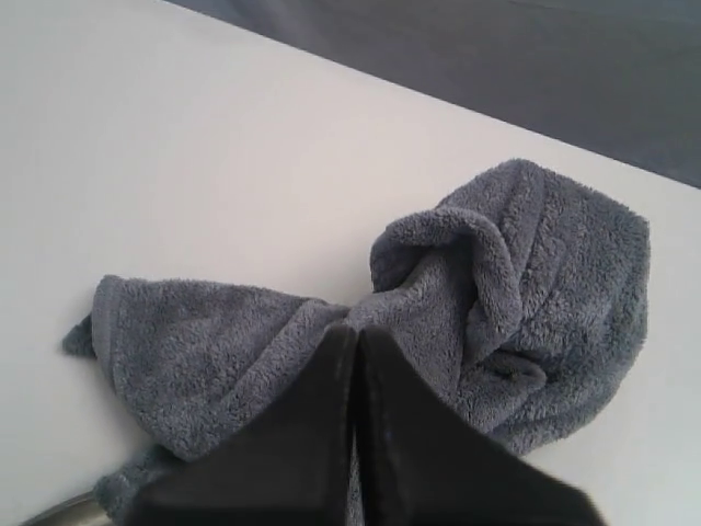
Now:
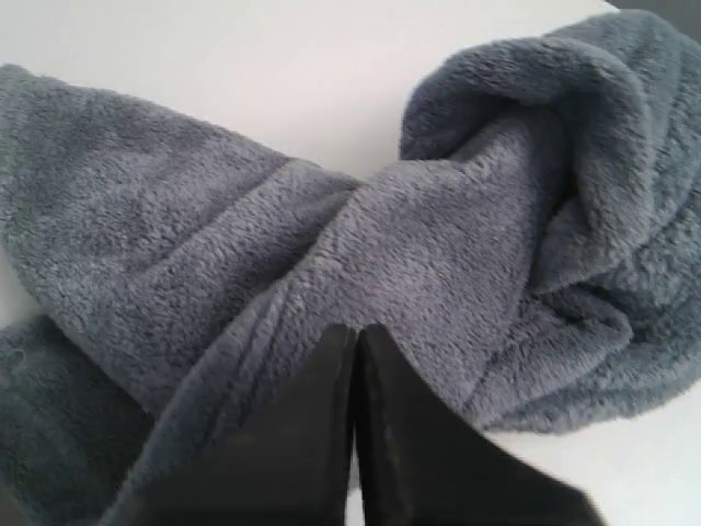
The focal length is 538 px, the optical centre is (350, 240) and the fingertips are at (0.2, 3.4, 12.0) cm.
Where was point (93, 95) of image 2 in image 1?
[166, 285]
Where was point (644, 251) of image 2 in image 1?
[531, 322]
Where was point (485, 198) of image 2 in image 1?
[422, 310]
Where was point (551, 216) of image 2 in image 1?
[467, 312]
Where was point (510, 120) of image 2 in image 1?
[433, 255]
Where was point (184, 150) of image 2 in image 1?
[231, 310]
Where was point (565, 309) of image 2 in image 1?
[499, 369]
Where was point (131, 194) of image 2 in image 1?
[202, 349]
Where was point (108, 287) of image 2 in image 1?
[199, 416]
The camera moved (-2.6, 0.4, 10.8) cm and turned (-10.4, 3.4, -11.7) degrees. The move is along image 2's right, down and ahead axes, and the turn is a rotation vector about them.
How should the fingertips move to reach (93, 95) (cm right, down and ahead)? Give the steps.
Match in image 1: (166, 285)
Lens distortion: small
Without the rotation = (166, 285) rotated by (10.4, -3.4, 11.7) degrees = (133, 145)
Shift in y = 145 − 95 = 50 px
Pixels from centre = 145 − 240 = -95 px
Depth = (focal length × move down − pixels from centre × move ahead) / shift = (538 × 0.4 − (-95) × 10.8) / 50 = (215.2 − (-1026)) / 50 = 1241.2 / 50 = 24.8 cm
Right of the camera ≈ -11.7 cm
Down from the camera ≈ -6.6 cm
From the fingertips = (right, down, depth) − fingertips = (-11.7, -6.6, 24.8) − (0.2, 3.4, 12.0) = (-11.9, -10.0, 12.8) cm
Between the fingers? no
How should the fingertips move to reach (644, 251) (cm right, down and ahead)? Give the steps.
Match in image 1: (531, 322)
Lens distortion: small
Without the rotation = (531, 322) rotated by (10.4, -3.4, 11.7) degrees = (484, 254)
Shift in x = 484 − 644 = -160 px
Pixels from centre = 484 − 350 = 134 px
Depth = (focal length × move right − pixels from centre × move ahead) / shift = (538 × (-2.6) − 134 × 10.8) / (-160) = (-1398.8 − 1447.2) / (-160) = -2846 / (-160) = 17.8 cm
Right of the camera = (x − centre x) × depth / focal length = (644 − 350) × 17.8 / 538 = 9.7 cm
Down from the camera = (y − centre y) × depth / focal length = (251 − 240) × 17.8 / 538 = 0.4 cm
From the fingertips = (right, down, depth) − fingertips = (9.7, 0.4, 17.8) − (0.2, 3.4, 12.0) = (9.5, -3.0, 5.8) cm
Between the fingers? no
